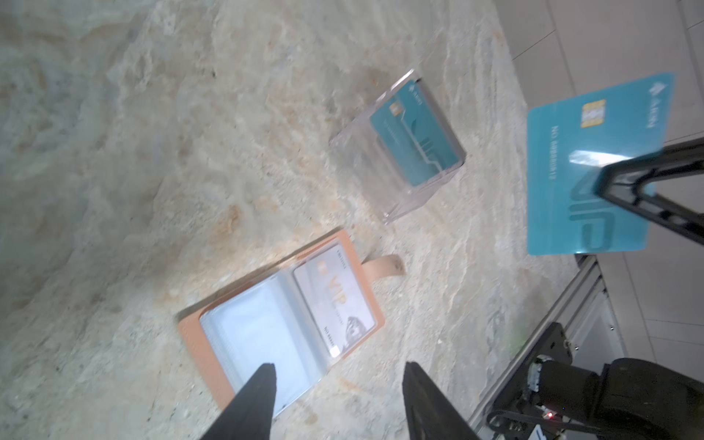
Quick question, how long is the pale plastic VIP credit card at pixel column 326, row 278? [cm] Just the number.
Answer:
8.7
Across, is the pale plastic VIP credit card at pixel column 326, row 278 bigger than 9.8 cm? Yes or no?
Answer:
No
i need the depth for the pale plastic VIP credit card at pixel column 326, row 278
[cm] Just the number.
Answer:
23.1
